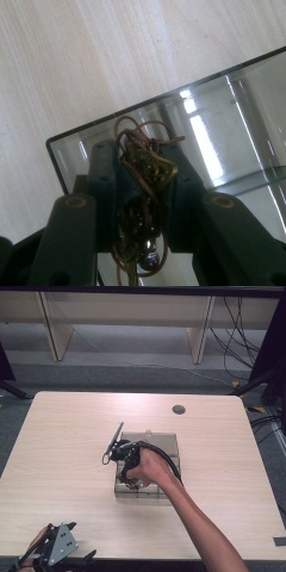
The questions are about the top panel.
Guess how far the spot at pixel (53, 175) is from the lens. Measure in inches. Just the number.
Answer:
6.5
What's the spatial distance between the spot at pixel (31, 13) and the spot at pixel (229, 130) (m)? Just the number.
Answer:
0.146
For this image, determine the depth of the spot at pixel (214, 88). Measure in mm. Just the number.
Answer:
167
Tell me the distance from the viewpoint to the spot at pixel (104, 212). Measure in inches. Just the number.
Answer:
2.9
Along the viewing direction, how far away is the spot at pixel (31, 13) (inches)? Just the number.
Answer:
6.2
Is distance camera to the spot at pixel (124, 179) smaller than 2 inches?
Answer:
No
